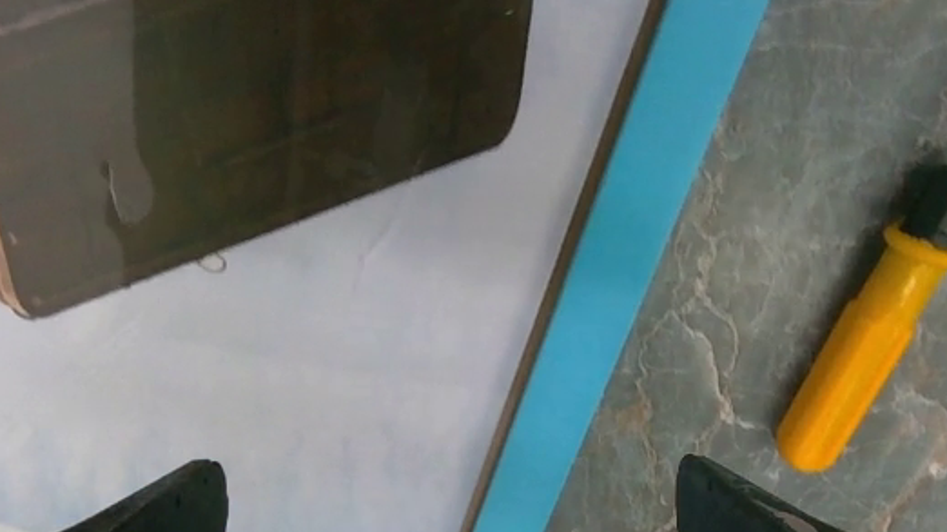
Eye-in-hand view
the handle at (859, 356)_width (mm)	18
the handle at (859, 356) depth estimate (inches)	8
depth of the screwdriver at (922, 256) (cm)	19
